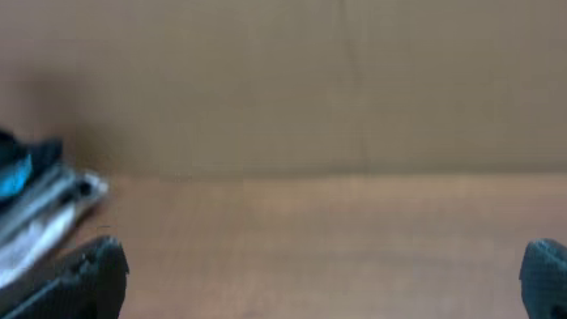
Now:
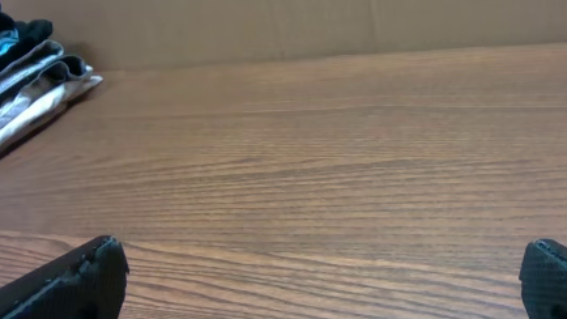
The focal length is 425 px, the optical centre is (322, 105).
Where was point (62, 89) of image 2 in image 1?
[72, 210]
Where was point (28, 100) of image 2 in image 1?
[40, 226]
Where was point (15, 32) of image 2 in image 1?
[28, 159]
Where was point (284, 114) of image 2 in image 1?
[284, 250]
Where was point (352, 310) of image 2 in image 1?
out of view
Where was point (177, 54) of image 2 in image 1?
[180, 164]
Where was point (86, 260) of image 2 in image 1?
on the gripper
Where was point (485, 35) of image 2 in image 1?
[468, 160]
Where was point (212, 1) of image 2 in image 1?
[214, 123]
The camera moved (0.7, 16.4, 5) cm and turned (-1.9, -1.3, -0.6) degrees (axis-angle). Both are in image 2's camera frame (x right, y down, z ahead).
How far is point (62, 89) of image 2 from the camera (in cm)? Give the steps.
Same point in image 1: (72, 210)
Lens distortion: small
Without the rotation = (72, 210) rotated by (1.9, 1.3, 0.6) degrees = (86, 191)
Shift in y = 191 - 89 = 102 px
Pixels from centre = 191 - 105 = 86 px
Depth = (focal length · move down - pixels from centre · move ahead) / shift = (425 · 16.4 - 86 · 5) / 102 = (6970 - 430) / 102 = 6540 / 102 = 64.1 cm
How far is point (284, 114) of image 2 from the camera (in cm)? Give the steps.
Same point in image 1: (284, 250)
Lens distortion: small
Without the rotation = (284, 250) rotated by (1.9, 1.3, 0.6) degrees = (293, 234)
Shift in y = 234 - 114 = 120 px
Pixels from centre = 234 - 105 = 129 px
Depth = (focal length · move down - pixels from centre · move ahead) / shift = (425 · 16.4 - 129 · 5) / 120 = (6970 - 645) / 120 = 6325 / 120 = 52.7 cm
